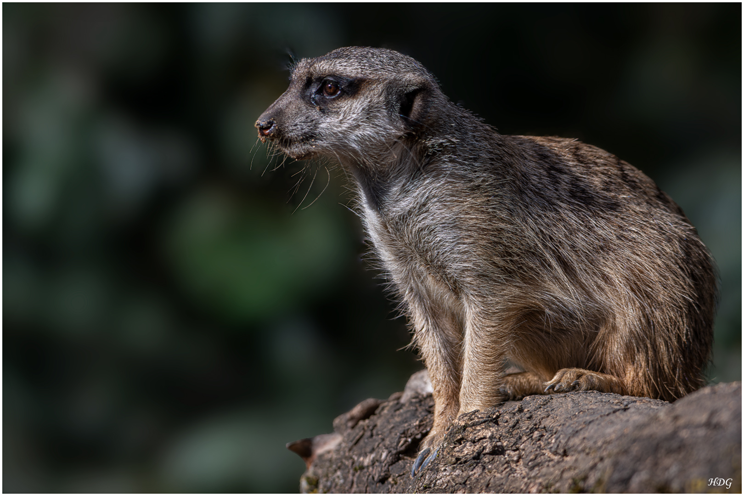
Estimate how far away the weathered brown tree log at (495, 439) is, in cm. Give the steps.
Endpoints: (317, 455), (741, 453)
Actual size ≈ 17.8 cm
Size in pixels = √((741 - 317)² + (455 - 453)²) = 424 px
Focal length ≈ 7390 px
Depth = focal length · actual size / size in pixels = 7390 · 17.8 / 424 = 310.2 cm
